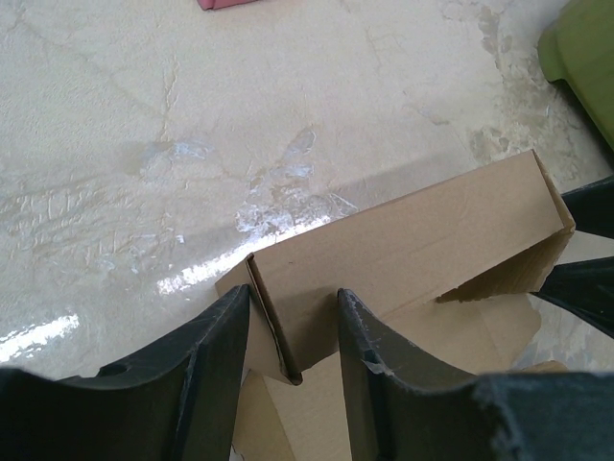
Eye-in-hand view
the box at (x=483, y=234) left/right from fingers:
Right by 9 cm.
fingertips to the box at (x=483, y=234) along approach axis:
4 cm.
